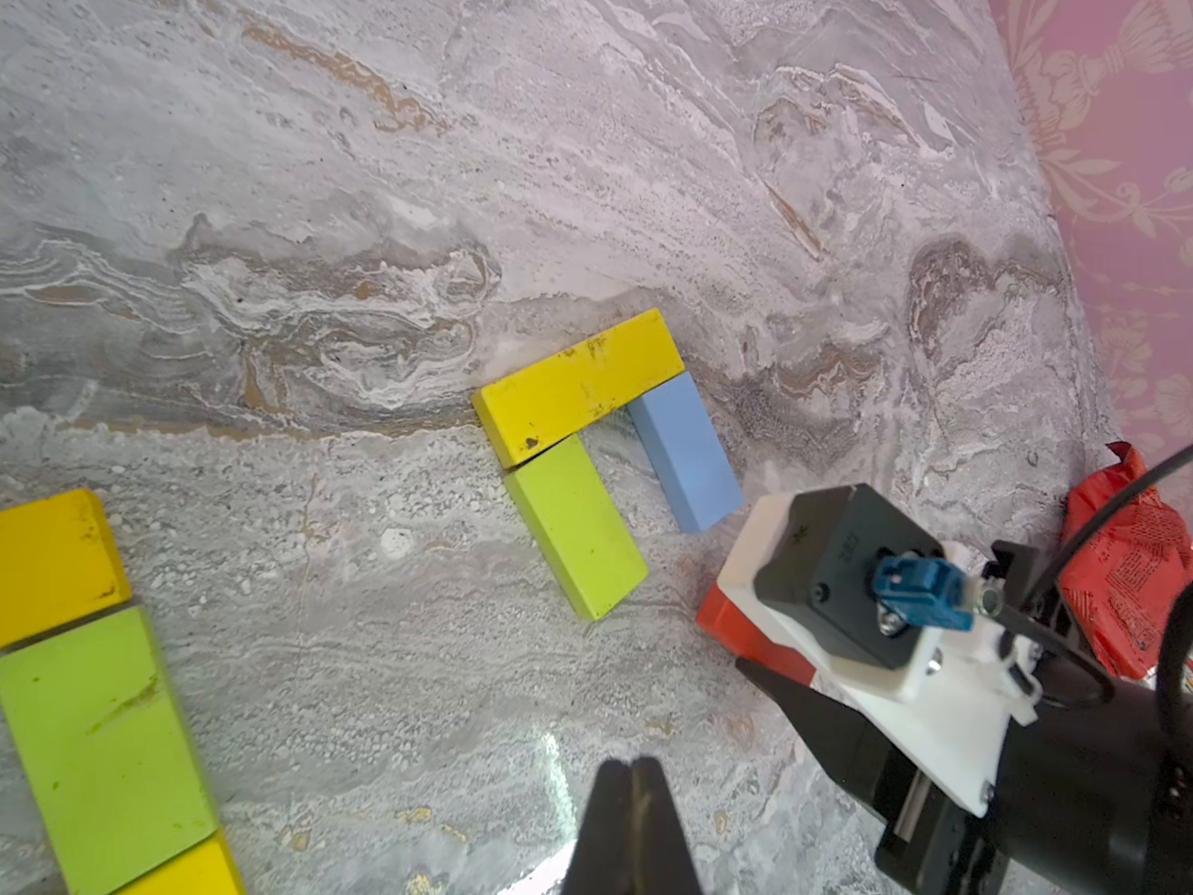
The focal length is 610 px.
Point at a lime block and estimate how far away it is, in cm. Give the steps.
Location: (102, 755)
Edge pixels: (64, 632), (151, 870)
Apparent size = sqrt((151 - 64)^2 + (870 - 632)^2) = 253 px
Physical size: about 6.0 cm
Distance from the camera = focal length * physical size / apparent size = 610 * 6.0 / 253 = 14.5 cm
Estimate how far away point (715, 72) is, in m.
0.330
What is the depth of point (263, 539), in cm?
19.0
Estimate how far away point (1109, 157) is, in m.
0.530
